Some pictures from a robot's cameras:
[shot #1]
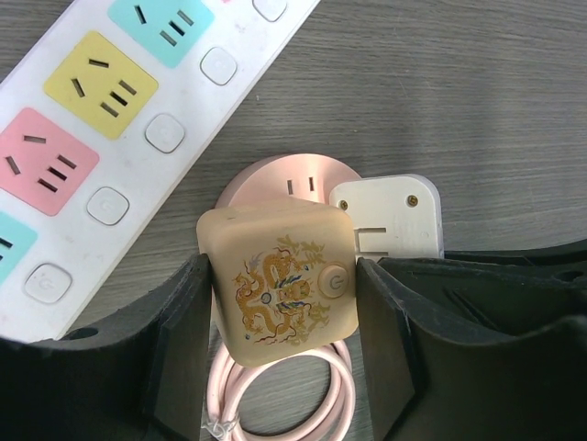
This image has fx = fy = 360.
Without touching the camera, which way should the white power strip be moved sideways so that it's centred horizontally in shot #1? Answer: right
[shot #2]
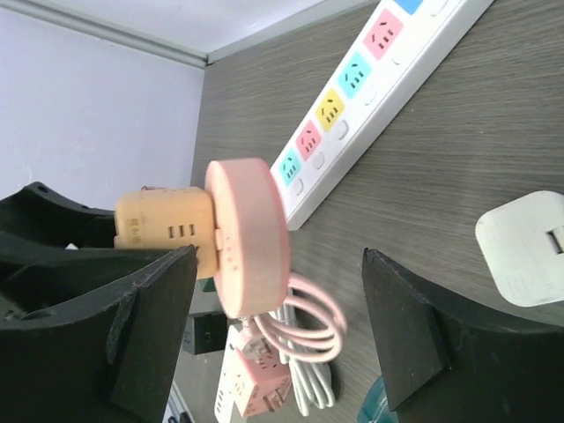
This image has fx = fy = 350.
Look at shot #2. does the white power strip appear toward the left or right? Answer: right
